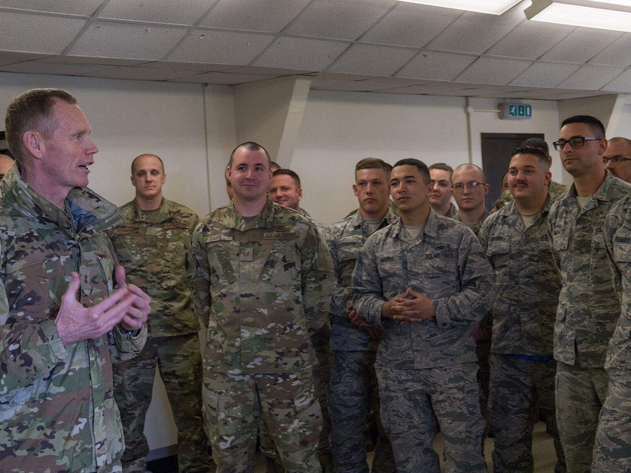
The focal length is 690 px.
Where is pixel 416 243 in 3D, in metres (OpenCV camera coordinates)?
(0.53, 0.04, 3.59)

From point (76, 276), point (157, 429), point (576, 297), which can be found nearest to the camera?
point (76, 276)

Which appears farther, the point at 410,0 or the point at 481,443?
the point at 410,0

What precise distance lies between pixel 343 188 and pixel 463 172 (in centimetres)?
127

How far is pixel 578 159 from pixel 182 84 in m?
2.98

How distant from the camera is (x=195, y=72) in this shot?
15.6 ft

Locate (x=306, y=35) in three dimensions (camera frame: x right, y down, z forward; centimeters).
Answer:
(-6, -129, 443)

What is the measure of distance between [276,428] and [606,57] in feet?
14.7

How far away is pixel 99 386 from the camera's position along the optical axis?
2.06 meters

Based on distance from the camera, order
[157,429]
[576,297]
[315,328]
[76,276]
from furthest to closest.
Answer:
1. [157,429]
2. [315,328]
3. [576,297]
4. [76,276]

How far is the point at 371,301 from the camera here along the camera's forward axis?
3.60 metres

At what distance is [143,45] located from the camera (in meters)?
4.05

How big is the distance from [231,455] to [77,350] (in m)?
1.71

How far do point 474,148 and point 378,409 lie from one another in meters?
3.43

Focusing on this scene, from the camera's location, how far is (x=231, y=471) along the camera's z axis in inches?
139

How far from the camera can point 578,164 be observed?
3361mm

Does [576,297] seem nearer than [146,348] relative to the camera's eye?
Yes

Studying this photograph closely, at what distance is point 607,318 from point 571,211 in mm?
551

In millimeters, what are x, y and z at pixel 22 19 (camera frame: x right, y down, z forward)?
(-1491, -1103, 3558)

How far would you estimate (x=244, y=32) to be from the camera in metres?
4.21

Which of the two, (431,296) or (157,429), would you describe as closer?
(431,296)

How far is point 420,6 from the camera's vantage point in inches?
177

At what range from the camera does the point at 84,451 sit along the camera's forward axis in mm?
1997
